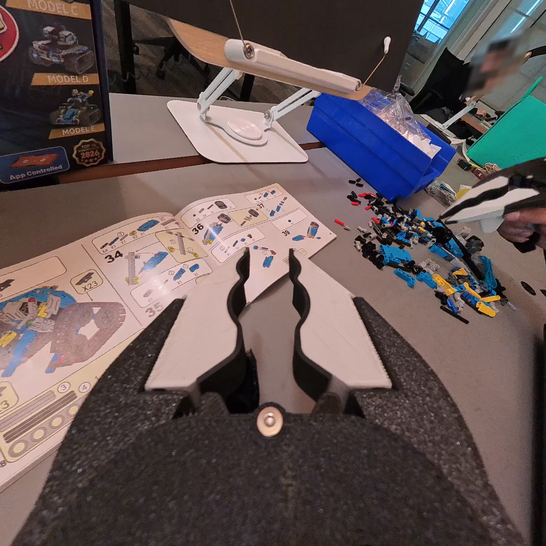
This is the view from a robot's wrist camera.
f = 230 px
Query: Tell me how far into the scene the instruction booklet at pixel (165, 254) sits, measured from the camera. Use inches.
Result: 8.0 inches
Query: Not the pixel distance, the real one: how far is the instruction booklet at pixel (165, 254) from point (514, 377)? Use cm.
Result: 45.8 centimetres
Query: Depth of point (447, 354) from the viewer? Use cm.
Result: 28.5 centimetres
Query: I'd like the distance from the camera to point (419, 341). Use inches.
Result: 11.1 inches
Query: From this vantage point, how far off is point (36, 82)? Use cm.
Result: 16.7 centimetres
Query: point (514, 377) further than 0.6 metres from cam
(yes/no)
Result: No
